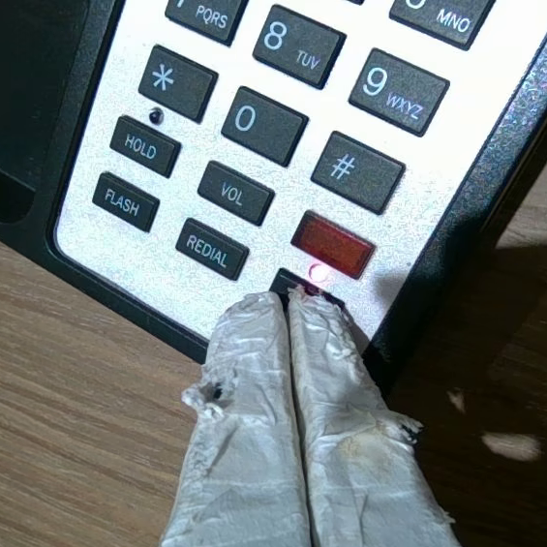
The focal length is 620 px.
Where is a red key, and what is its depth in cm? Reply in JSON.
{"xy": [331, 243], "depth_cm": 11.9}
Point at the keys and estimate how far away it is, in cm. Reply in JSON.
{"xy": [245, 120], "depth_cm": 11.9}
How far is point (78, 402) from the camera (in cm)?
17.4
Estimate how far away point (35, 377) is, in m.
0.18
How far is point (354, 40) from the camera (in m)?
0.11
